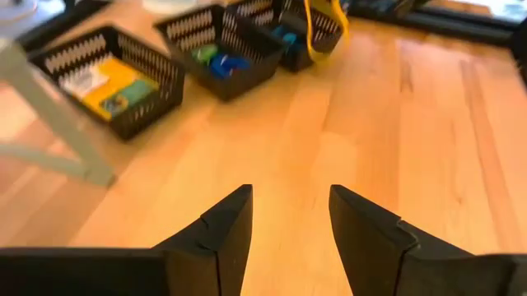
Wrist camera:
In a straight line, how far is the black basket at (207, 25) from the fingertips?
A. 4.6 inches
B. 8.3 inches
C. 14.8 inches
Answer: C
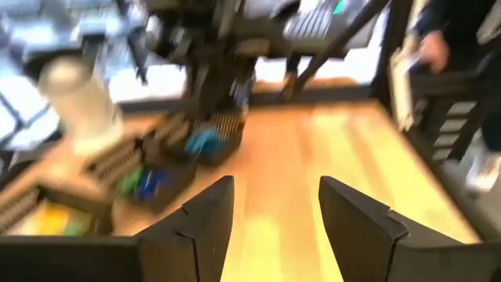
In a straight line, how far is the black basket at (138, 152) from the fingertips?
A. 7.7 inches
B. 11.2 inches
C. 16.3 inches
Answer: C
